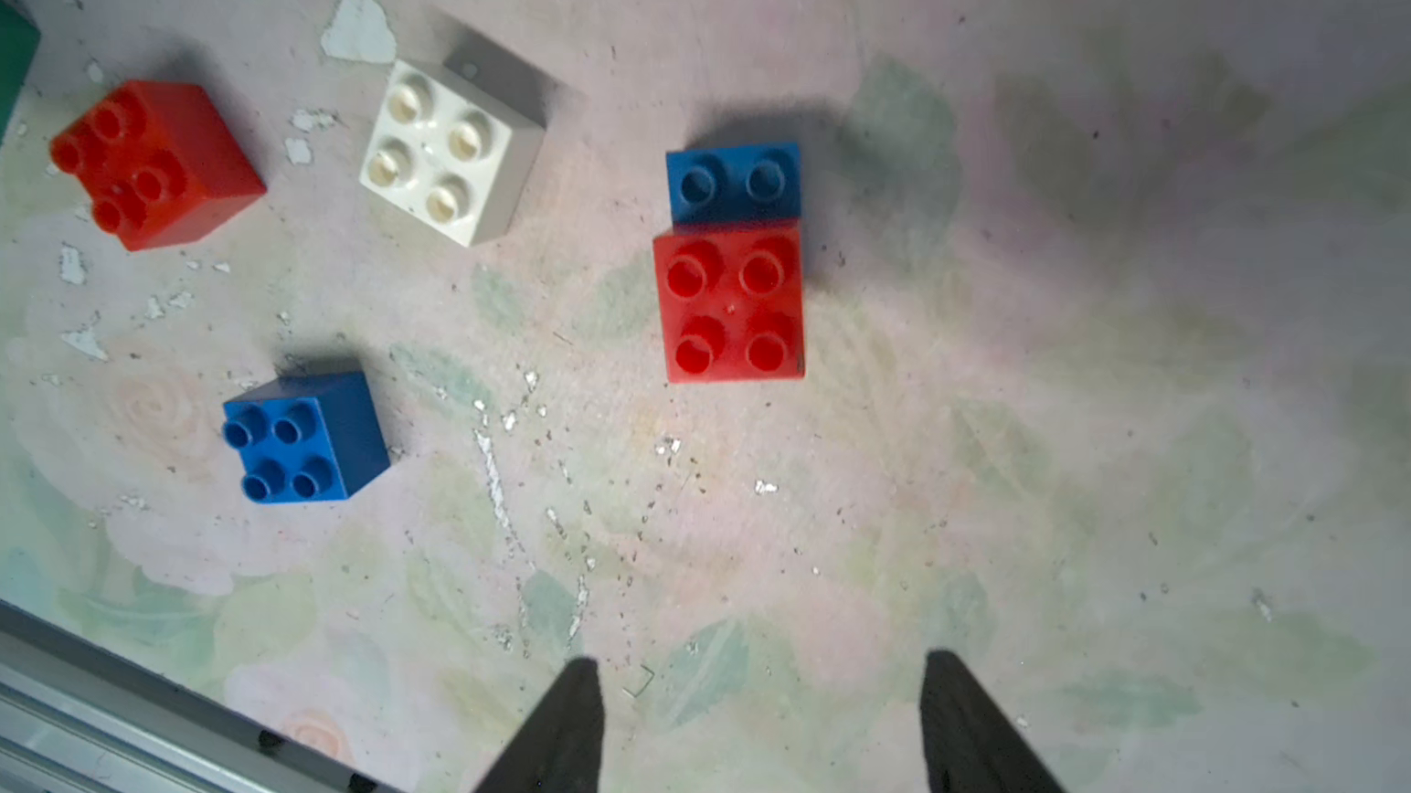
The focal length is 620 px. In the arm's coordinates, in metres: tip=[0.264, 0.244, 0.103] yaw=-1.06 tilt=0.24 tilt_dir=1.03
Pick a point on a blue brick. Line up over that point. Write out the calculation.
Blue brick: pixel (733, 184)
Going straight down, the gripper lands at: (782, 421)
Gap right in the picture ≈ -0.013 m
Gap up in the picture ≈ 0.066 m
Picture right, in the arm's axes = (cos(yaw), sin(yaw)) = (cos(-1.06), sin(-1.06)) = (0.489, -0.872)
Picture up, in the arm's axes = (-sin(yaw), cos(yaw)) = (0.872, 0.489)
Move = gap right · picture right + gap up · picture up = -0.013 · (0.489, -0.872) + 0.066 · (0.872, 0.489) = (0.051, 0.044) m
Target = tip + move = (0.264, 0.244) + (0.051, 0.044) = (0.315, 0.288) m
Distance to move = √(0.051² + 0.044²) = 0.067 m
Lined up before moving (within 0.02 m)? 0.067 ≥ 0.02, so no
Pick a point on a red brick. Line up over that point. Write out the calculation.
Red brick: pixel (733, 301)
Going straight down, the gripper lands at: (782, 421)
Gap right in the picture ≈ -0.010 m
Gap up in the picture ≈ 0.042 m
Picture right, in the arm's axes = (cos(yaw), sin(yaw)) = (cos(-1.06), sin(-1.06)) = (0.489, -0.872)
Picture up, in the arm's axes = (-sin(yaw), cos(yaw)) = (0.872, 0.489)
Move = gap right · picture right + gap up · picture up = -0.010 · (0.489, -0.872) + 0.042 · (0.872, 0.489) = (0.032, 0.029) m
Target = tip + move = (0.264, 0.244) + (0.032, 0.029) = (0.296, 0.273) m
Distance to move = √(0.032² + 0.029²) = 0.043 m
Lined up before moving (within 0.02 m)? 0.043 ≥ 0.02, so no
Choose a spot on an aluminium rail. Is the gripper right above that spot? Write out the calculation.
Aluminium rail: pixel (100, 701)
Going straight down, the gripper lands at: (782, 421)
Gap right in the picture ≈ -0.278 m
Gap up in the picture ≈ -0.132 m
Picture right, in the arm's axes = (cos(yaw), sin(yaw)) = (cos(-1.06), sin(-1.06)) = (0.489, -0.872)
Picture up, in the arm's axes = (-sin(yaw), cos(yaw)) = (0.872, 0.489)
Move = gap right · picture right + gap up · picture up = -0.278 · (0.489, -0.872) + (-0.132) · (0.872, 0.489) = (-0.251, 0.178) m
Target = tip + move = (0.264, 0.244) + (-0.251, 0.178) = (0.013, 0.422) m
Distance to move = √((-0.251)² + 0.178²) = 0.308 m
Lined up (within 0.02 m)? 0.308 ≥ 0.02, so no
